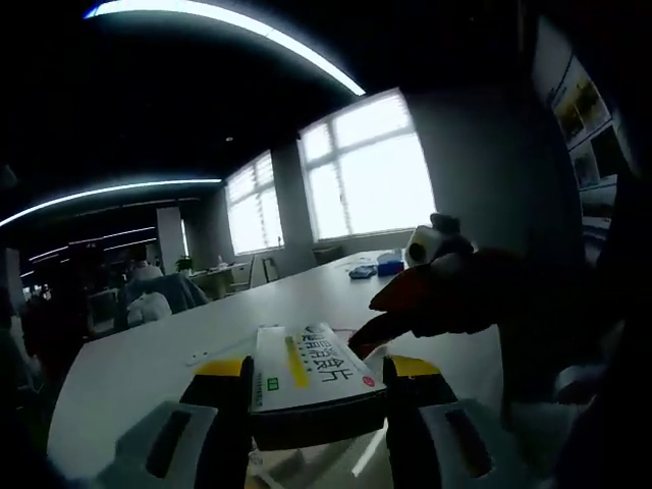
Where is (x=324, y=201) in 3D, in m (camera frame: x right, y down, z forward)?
(0.023, -0.793, 2.953)

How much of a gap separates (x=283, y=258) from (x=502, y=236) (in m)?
3.139

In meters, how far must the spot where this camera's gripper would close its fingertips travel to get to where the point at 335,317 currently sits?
0.494

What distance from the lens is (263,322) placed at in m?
0.647

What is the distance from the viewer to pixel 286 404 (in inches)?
2.86

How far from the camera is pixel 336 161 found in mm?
2700

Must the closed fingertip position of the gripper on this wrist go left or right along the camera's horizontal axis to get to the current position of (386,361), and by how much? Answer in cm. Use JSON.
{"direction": "right", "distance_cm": 3.7}

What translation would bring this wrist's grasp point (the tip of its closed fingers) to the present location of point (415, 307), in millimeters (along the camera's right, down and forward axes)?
(75, -12, 30)

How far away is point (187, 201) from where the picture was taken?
533.5cm

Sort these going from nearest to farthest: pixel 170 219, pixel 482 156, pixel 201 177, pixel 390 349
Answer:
pixel 390 349 < pixel 482 156 < pixel 201 177 < pixel 170 219

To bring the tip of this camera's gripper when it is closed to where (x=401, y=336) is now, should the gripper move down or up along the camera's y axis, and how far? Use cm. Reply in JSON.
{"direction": "down", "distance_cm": 11.6}

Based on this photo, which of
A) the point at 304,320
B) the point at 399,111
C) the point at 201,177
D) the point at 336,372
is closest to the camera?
the point at 336,372

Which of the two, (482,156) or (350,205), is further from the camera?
(350,205)

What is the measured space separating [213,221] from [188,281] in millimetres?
4258

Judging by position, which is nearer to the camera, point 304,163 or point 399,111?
point 399,111

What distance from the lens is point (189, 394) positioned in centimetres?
6.1

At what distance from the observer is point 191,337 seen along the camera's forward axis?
1.840 ft

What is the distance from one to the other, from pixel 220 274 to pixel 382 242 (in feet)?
8.065

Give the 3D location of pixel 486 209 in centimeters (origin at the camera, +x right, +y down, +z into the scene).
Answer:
(161.3, -47.7, 162.8)

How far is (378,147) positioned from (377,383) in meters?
2.700

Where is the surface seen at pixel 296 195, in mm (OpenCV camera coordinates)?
(-391, -946, 3145)

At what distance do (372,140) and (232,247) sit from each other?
3.564 metres

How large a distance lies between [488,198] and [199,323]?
2.431m

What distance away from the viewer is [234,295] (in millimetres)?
1101

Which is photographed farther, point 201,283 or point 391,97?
point 201,283

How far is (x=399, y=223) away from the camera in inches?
91.88

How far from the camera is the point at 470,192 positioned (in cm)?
170.5
